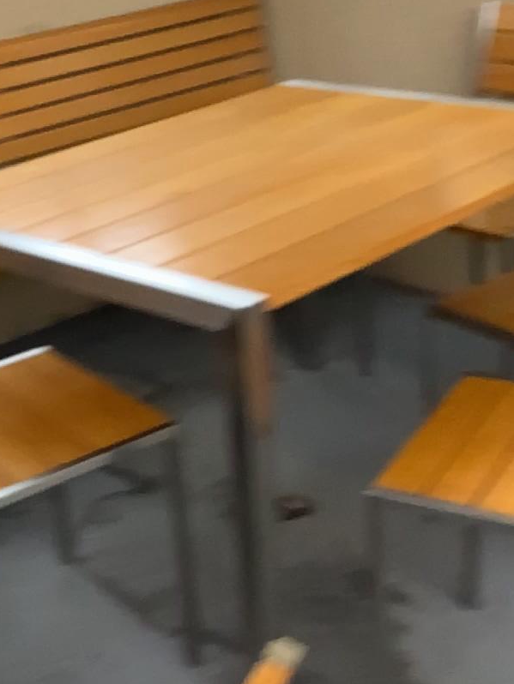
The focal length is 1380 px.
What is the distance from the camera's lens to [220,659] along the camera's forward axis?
2.43 meters

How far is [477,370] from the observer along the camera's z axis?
2.46m

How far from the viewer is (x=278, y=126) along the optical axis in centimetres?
282

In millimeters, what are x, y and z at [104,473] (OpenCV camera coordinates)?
(-340, 292, 3073)

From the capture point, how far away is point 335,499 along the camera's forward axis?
2.89m

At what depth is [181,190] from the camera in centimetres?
244

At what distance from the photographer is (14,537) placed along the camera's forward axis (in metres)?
2.82

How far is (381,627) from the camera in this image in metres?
2.47

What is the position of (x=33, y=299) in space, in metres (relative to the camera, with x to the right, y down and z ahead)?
(-0.61, -0.11, 3.75)

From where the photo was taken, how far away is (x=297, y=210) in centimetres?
230

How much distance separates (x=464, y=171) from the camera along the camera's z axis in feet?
8.21
